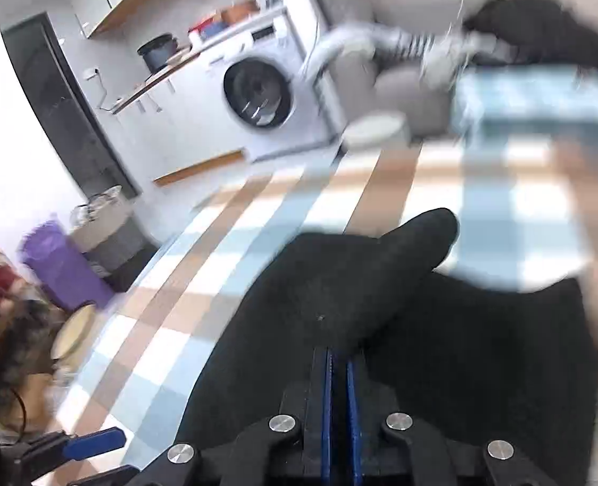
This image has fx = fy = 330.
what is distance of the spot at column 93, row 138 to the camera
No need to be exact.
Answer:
8 feet.
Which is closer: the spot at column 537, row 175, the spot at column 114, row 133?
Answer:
The spot at column 537, row 175.
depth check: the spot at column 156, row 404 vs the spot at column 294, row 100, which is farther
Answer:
The spot at column 294, row 100.
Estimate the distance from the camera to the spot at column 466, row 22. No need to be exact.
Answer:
4 feet.
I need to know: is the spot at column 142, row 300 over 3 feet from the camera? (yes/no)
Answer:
No.
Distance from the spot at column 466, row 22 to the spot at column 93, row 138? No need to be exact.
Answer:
10 feet.
